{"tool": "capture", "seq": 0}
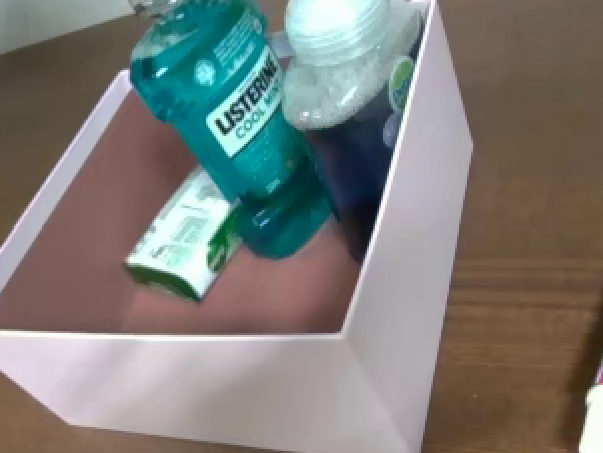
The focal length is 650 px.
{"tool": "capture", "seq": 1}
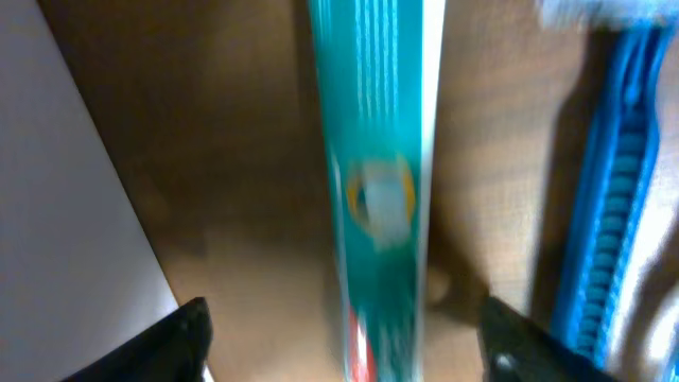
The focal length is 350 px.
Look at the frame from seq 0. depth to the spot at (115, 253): 0.376m.
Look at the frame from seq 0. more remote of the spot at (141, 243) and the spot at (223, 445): The spot at (141, 243).
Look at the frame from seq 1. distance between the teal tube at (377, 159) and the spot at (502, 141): 0.034m.
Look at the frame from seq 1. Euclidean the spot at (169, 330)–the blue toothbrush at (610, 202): 0.100m.
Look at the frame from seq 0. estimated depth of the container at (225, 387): 0.243m.
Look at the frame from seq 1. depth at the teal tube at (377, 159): 0.071m.
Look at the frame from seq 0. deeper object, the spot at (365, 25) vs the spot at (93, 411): The spot at (93, 411).
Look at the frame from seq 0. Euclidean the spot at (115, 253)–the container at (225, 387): 0.163m.
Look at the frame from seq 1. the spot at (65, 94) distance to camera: 0.100m.
